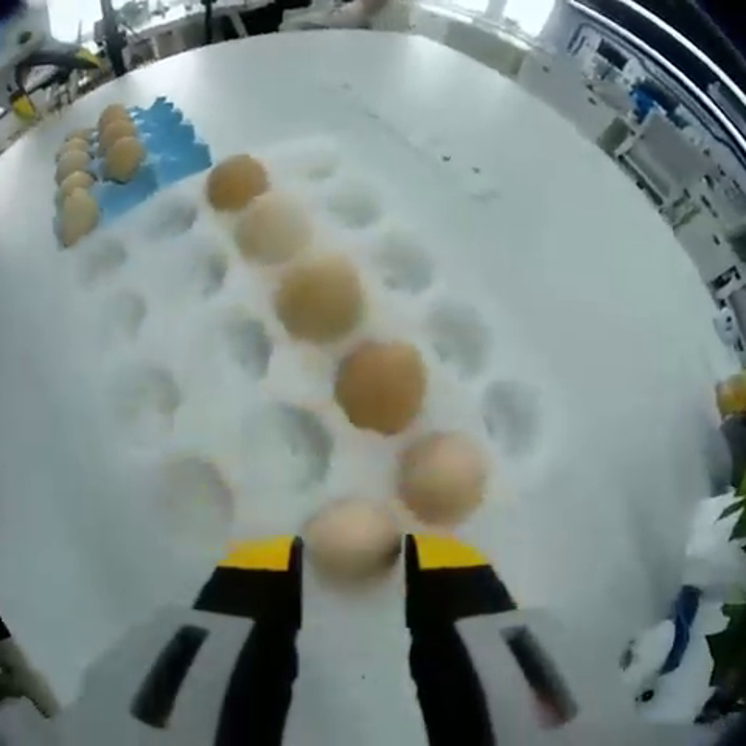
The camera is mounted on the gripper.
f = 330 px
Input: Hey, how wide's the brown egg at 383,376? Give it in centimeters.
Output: Something like 3.8 cm.
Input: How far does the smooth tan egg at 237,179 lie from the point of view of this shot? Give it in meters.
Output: 0.159 m.
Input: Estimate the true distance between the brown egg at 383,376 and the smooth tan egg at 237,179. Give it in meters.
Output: Around 0.146 m.
